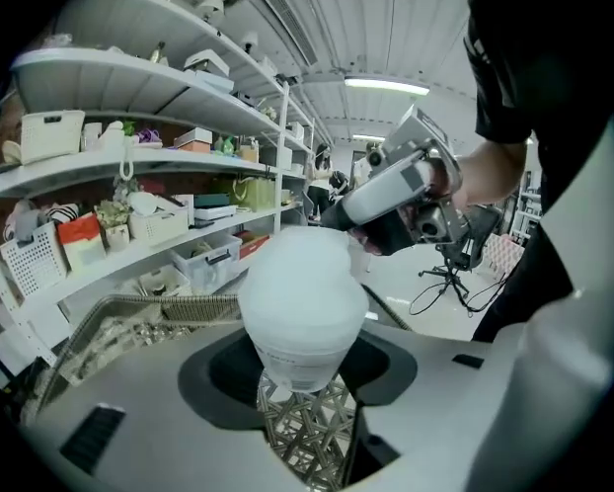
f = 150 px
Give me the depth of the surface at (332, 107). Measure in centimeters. 279.9 cm
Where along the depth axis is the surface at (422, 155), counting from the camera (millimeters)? 102 mm
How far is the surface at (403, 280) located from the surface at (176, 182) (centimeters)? 256.3 cm
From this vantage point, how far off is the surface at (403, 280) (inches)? 63.1 in
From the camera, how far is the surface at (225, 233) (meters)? 1.060 m
